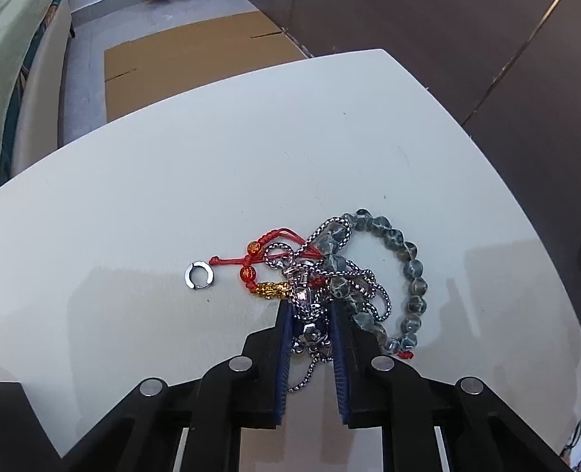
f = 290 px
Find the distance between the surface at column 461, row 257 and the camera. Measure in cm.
15.2 centimetres

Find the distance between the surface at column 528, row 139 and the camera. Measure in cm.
38.3 centimetres

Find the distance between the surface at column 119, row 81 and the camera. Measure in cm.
74.9 centimetres

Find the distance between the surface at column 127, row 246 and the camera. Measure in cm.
13.0 centimetres

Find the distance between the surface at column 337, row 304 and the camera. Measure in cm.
11.4 centimetres

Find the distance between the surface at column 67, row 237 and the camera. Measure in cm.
12.6 centimetres

